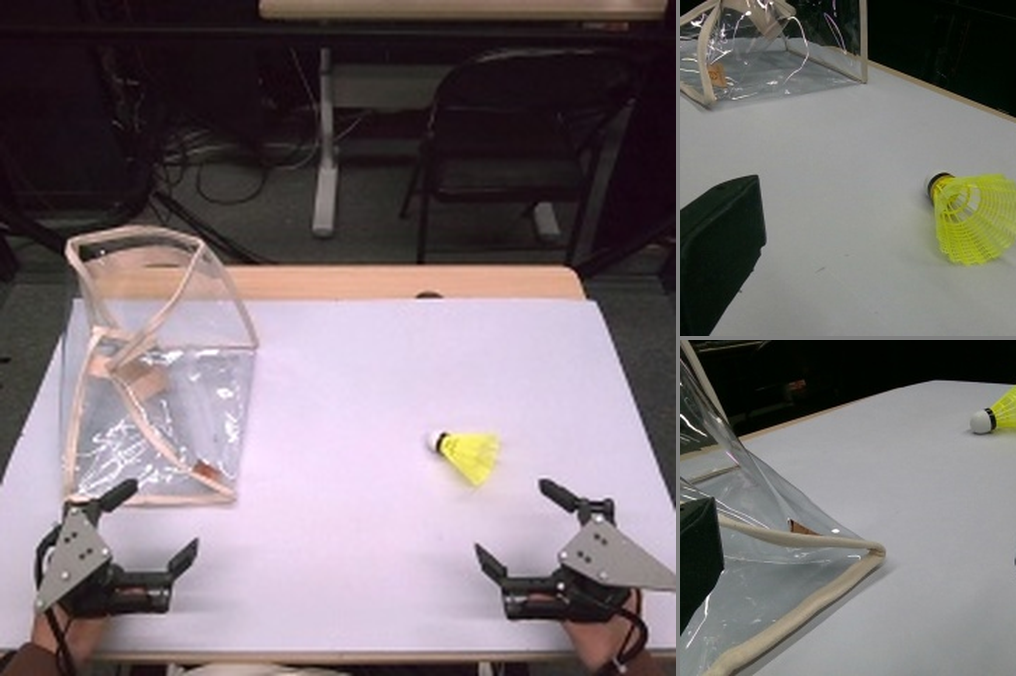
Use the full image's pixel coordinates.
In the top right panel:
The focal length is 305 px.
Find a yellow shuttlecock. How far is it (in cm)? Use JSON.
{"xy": [973, 216], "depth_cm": 23.5}
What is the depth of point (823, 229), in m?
0.212
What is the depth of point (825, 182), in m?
0.256
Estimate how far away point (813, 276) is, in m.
0.178
